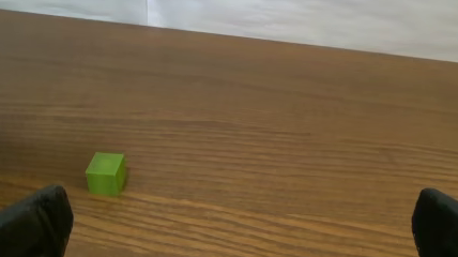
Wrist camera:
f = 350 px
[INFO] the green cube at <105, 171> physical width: 3.3 centimetres.
